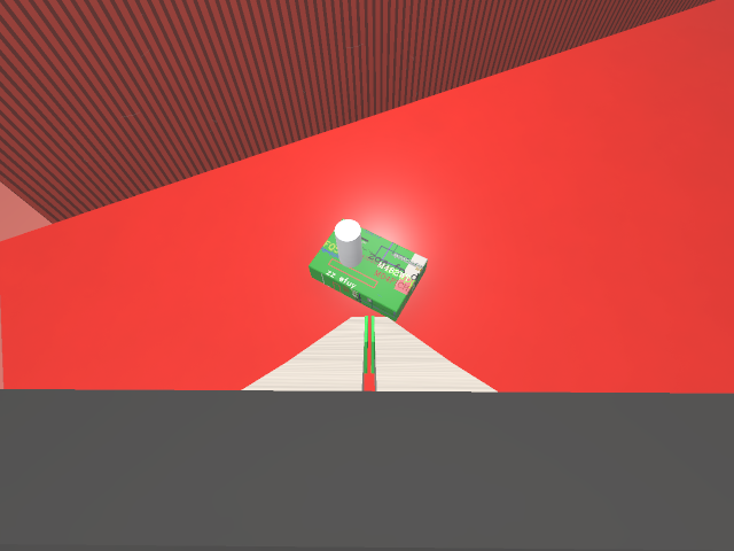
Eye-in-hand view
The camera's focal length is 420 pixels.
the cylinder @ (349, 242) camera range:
36.9 cm
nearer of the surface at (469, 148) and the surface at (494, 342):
the surface at (494, 342)
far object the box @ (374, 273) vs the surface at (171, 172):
the surface at (171, 172)
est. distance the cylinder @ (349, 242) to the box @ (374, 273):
5.2 cm
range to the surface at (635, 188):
47.6 cm
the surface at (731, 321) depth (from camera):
40.3 cm
